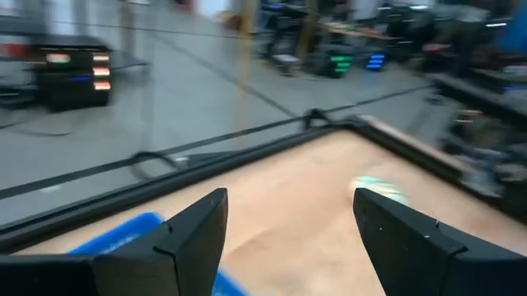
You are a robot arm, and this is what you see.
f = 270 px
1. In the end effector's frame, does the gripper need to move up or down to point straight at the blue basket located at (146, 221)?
Down.
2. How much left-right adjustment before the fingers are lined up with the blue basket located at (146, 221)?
Left 4.5 inches.
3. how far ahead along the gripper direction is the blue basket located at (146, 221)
Approx. 4.0 inches.
